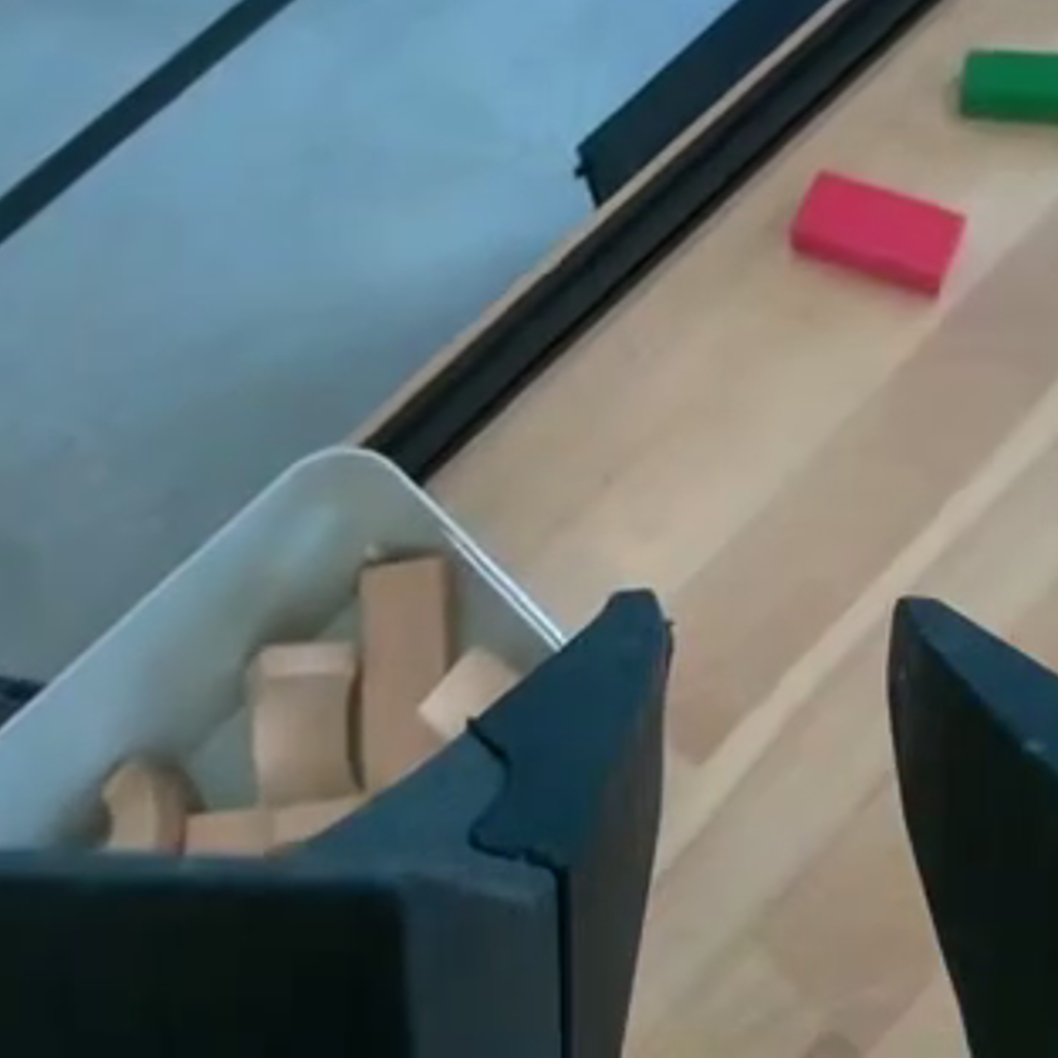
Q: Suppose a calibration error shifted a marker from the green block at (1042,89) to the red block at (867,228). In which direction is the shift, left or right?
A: left
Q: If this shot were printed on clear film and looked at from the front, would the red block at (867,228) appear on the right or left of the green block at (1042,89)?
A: left
